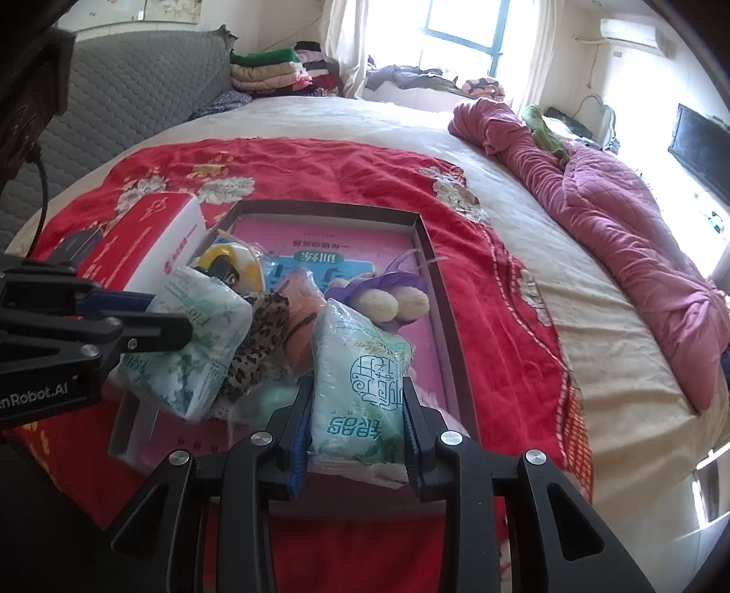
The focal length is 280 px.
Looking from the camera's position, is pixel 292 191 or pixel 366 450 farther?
pixel 292 191

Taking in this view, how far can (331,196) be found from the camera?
0.393 metres

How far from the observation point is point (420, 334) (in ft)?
0.777

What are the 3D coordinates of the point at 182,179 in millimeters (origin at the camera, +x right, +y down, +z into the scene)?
(-352, -264, 433)

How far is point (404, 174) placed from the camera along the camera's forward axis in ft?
1.517

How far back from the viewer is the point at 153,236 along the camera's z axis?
0.172 metres

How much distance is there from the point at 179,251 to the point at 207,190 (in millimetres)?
262

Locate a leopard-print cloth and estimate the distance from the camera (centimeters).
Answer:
(260, 337), 15.7 centimeters

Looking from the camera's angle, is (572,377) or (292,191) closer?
(572,377)

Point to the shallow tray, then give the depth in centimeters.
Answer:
(429, 255), 27.7 centimeters

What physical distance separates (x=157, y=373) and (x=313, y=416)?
91 millimetres

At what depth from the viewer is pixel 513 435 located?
0.169m

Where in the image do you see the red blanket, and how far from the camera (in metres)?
(320, 169), 0.470 metres

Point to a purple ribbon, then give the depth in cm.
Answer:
(353, 289), 15.7 cm

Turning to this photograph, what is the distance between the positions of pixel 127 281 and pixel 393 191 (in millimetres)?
370

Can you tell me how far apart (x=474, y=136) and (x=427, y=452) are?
3.611ft

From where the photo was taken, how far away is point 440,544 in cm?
12.6

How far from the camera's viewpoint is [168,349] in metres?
0.114

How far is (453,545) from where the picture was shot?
1.57 inches

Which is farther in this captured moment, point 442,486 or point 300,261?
point 300,261

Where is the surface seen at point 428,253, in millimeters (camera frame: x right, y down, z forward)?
(71, -61, 283)
